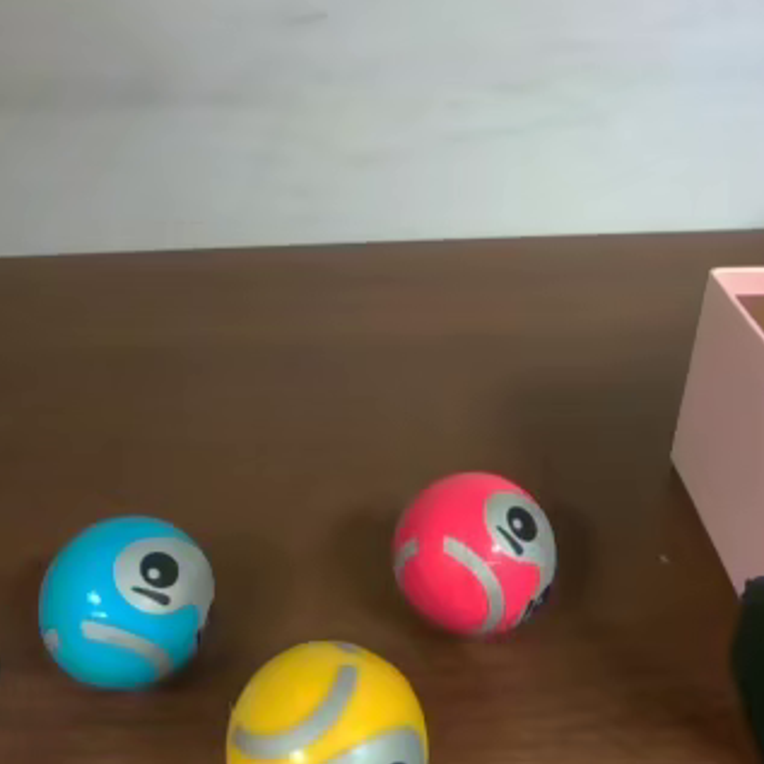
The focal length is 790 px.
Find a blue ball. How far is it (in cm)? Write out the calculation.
Position in the image: (128, 589)
Edge pixels: (126, 516), (126, 688)
Span in the image = 688 − 516 = 172 px
Actual span ≈ 5.5 cm
Distance from the camera = focal length × actual span ÷ span in the image = 790 × 5.5 ÷ 172 = 25.3 cm
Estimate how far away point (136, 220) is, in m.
0.61
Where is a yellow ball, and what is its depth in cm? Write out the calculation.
Position in the image: (326, 721)
Edge pixels: (234, 709), (420, 709)
Span in the image = 420 − 234 = 186 px
Actual span ≈ 5.3 cm
Distance from the camera = focal length × actual span ÷ span in the image = 790 × 5.3 ÷ 186 = 22.5 cm
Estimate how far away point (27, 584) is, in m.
0.33
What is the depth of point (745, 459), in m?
0.29
